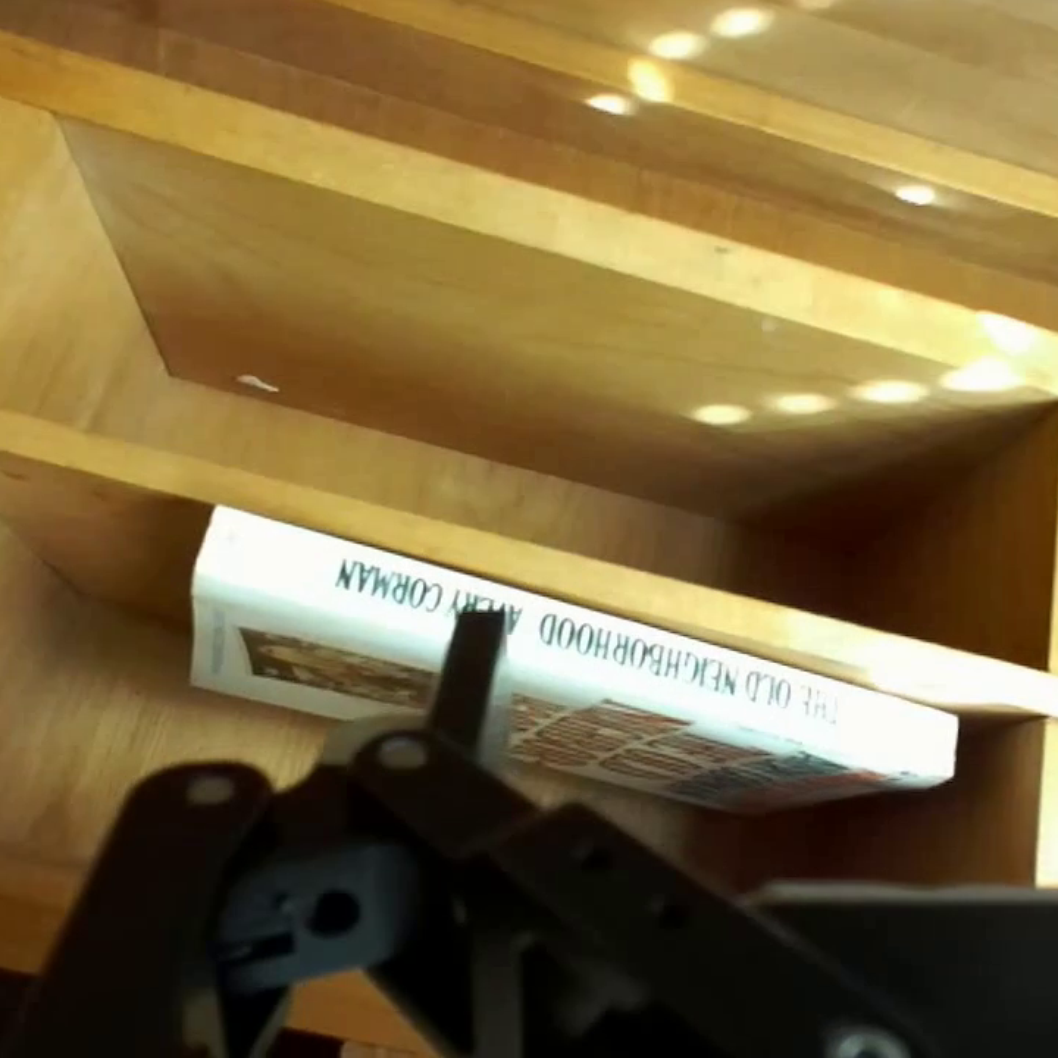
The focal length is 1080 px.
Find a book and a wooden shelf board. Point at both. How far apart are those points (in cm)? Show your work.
Book: pixel (663, 714), depth ≈ 25.1 cm
Wooden shelf board: pixel (102, 501), depth ≈ 24.2 cm
Offset in the image plane ≈ 13.6 cm
Depth offset = 25.1 − 24.2 = 0.9 cm
Total distance = √(offset in the image plane² + depth offset²) = √(13.6² + 0.9²) = 13.6 cm
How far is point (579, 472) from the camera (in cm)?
38.7
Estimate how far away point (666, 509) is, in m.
0.40
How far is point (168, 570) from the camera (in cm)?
29.1
